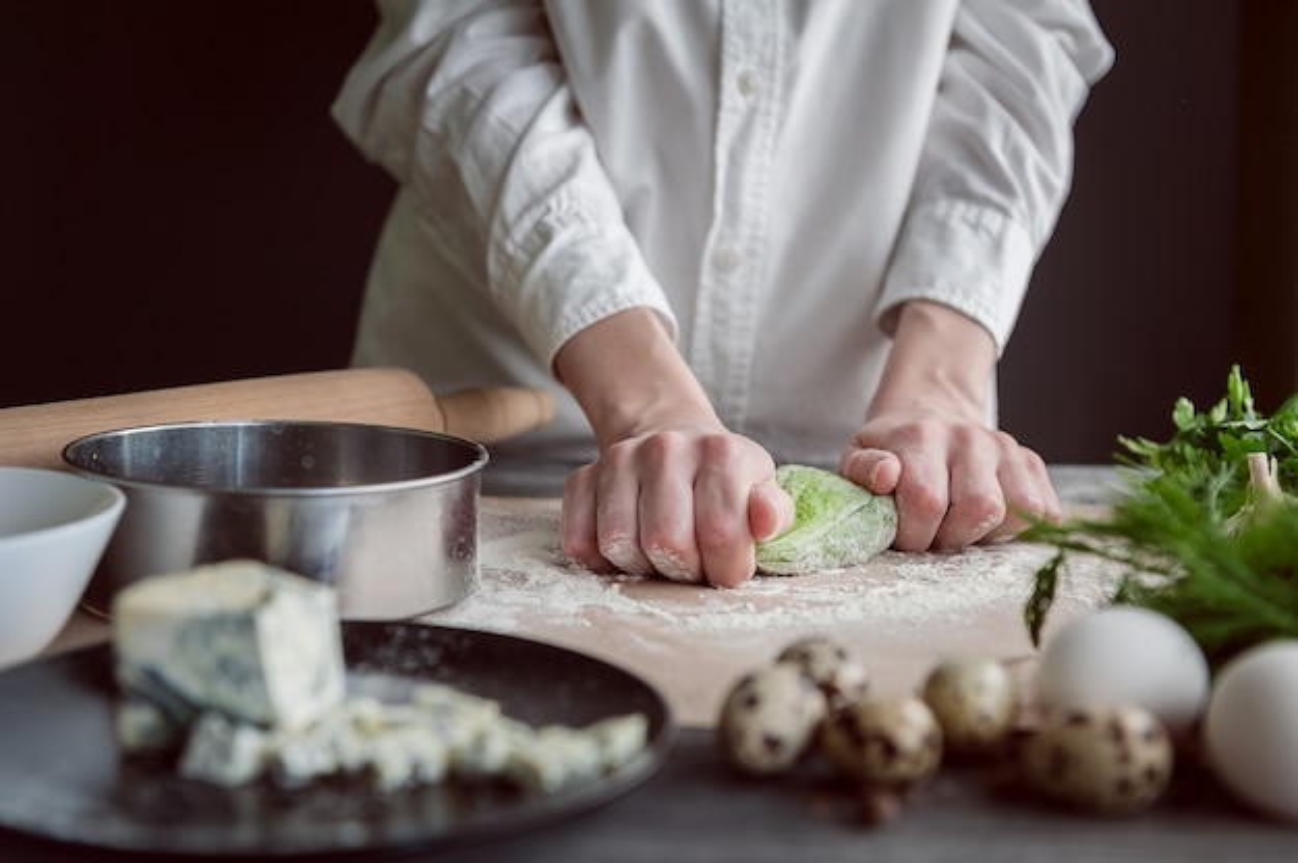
what depth is the quail egg @ (1099, 760) at
72.5 cm
1 cm wide hole, the quail egg @ (1099, 760) pass or not
no
How far apart are the quail egg @ (1099, 760) and the white chicken egg @ (1126, 666) in real space, point to point?
4.7 cm
